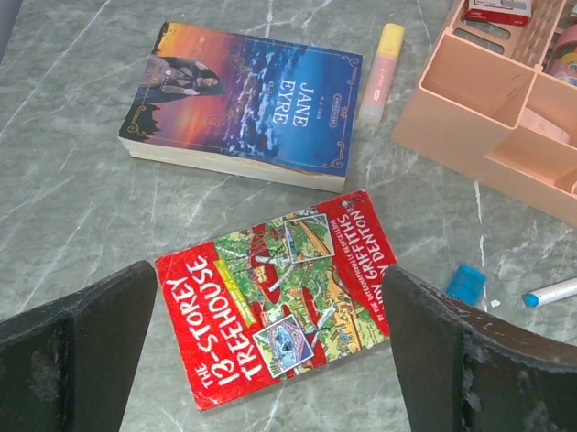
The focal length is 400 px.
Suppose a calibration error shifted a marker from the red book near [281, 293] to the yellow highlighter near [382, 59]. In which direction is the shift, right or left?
right
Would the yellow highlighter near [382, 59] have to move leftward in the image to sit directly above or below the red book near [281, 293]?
yes
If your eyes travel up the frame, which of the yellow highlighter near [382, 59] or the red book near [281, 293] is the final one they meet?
the yellow highlighter
